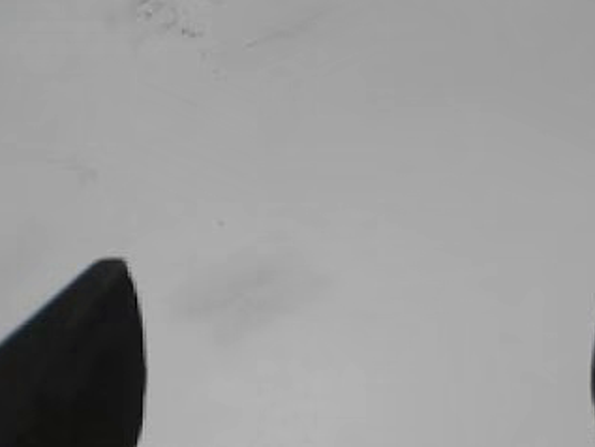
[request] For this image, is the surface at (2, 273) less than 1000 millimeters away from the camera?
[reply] Yes
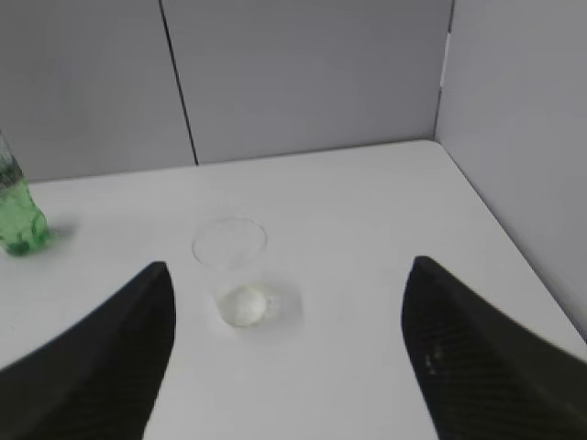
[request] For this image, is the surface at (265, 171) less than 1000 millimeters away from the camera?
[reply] Yes
